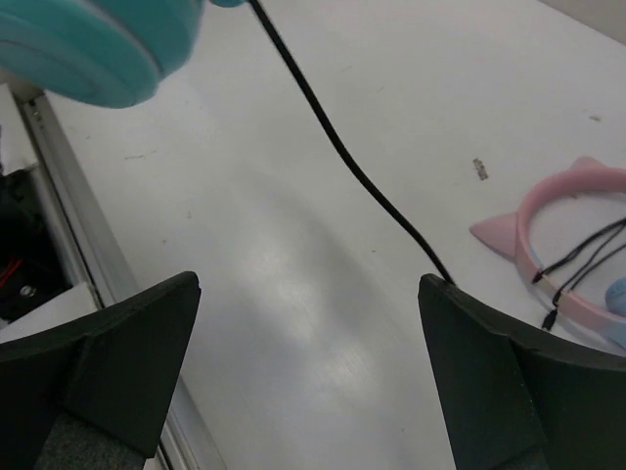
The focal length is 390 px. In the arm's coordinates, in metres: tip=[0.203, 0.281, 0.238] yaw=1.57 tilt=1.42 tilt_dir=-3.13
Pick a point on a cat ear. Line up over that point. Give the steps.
Cat ear: pixel (496, 230)
Spot straight below the gripper: (337, 384)
Offset right in the image ≈ 0.163 m
Offset up in the image ≈ 0.140 m
Image right, in the arm's axes = (cos(yaw), sin(yaw)) = (cos(1.57), sin(1.57)) = (0.001, 1.000)
Image up, in the arm's axes = (-sin(yaw), cos(yaw)) = (-1.000, 0.001)
Move = offset right × image right + offset up × image up = 0.163 × (0.001, 1.000) + 0.140 × (-1.000, 0.001) = (-0.140, 0.163) m
Target = tip + move = (0.203, 0.281) + (-0.140, 0.163) = (0.063, 0.444) m
Distance to move = √((-0.140)² + 0.163²) = 0.215 m
Lined up before the move (within 0.02 m)? 0.215 ≥ 0.02, so no
